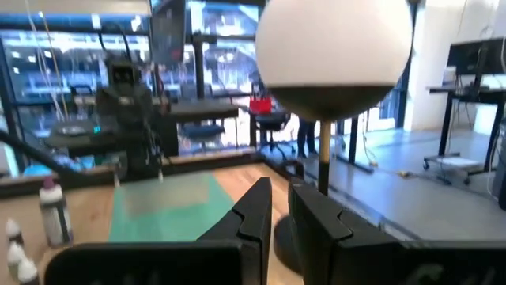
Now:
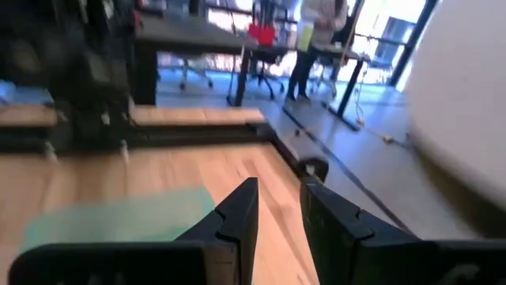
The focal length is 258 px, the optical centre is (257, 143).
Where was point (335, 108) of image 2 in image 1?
[346, 157]
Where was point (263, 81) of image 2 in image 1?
[275, 148]
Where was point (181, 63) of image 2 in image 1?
[200, 147]
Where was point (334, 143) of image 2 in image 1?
[352, 188]
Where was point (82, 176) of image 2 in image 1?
[137, 191]
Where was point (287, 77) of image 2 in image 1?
[296, 140]
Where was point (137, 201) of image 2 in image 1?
[172, 197]
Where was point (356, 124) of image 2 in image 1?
[370, 167]
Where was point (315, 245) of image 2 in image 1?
on the gripper
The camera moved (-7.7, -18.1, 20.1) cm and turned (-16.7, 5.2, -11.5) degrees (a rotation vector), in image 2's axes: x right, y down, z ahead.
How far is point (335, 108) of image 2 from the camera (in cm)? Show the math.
Match in image 1: (346, 157)
Lens distortion: small
Without the rotation = (346, 157) rotated by (16.7, -5.2, 11.5) degrees = (325, 97)
Shift in y = 97 - 108 = -11 px
Pixels from centre = 97 - 143 = -46 px
Depth = (focal length × move down - pixels from centre × move ahead) / shift = (258 × (-18.1) - (-46) × 20.1) / (-11) = (-4669.8 - (-924.6)) / (-11) = -3745.2 / (-11) = 340.5 cm
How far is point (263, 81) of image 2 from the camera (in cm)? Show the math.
Match in image 1: (275, 148)
Lens distortion: small
Without the rotation = (275, 148) rotated by (16.7, -5.2, 11.5) degrees = (258, 73)
Shift in y = 73 - 81 = -8 px, too small to triangulate
Depth by eye ≈ 355.5 cm
